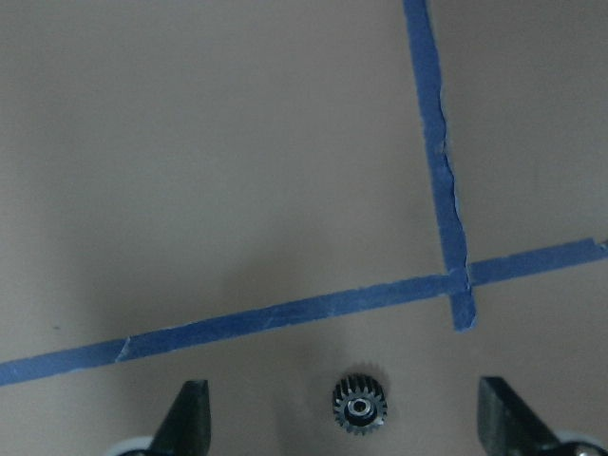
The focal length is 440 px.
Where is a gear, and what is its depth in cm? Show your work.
Position in the image: (359, 401)
Endpoints: (360, 374), (360, 433)
Size in pixels = 433 − 374 = 59 px
Real size ≈ 2.4 cm
Distance from the camera = focal length × real size / size in pixels = 440 × 2.4 / 59 = 17.9 cm
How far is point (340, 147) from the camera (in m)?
0.169
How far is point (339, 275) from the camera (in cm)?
17.8
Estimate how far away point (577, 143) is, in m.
0.169
